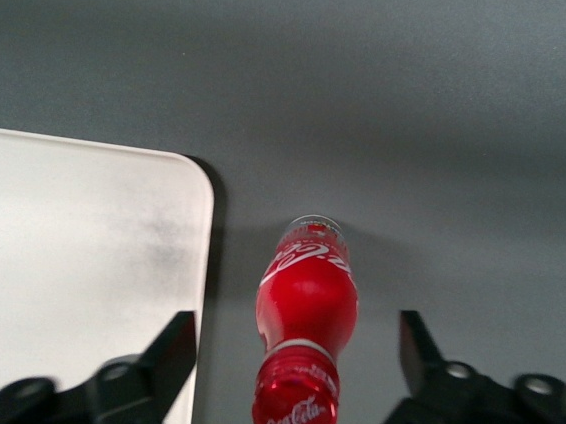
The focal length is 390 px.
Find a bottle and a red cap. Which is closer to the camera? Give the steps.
Bottle: at (307, 294), depth ~ 16.5 cm
Red cap: at (298, 381), depth ~ 11.6 cm
Depths: 11.6 < 16.5
Closer: red cap
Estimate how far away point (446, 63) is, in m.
0.281
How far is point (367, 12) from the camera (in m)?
0.276
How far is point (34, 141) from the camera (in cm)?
28.6
